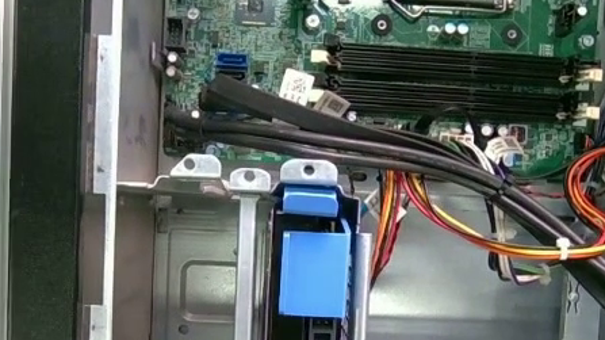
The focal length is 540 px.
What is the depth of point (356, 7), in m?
0.300
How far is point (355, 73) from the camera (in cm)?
29.6
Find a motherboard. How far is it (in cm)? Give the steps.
Position in the image: (385, 15)
Edges: (165, 29), (594, 42)
Size in the image = sqrt((594 - 165)**2 + (42 - 29)**2) = 429 px
Physical size ~ 24.3 cm
Distance from the camera = focal length * physical size / size in the image = 540 * 24.3 / 429 = 30.6 cm
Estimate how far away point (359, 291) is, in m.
0.177
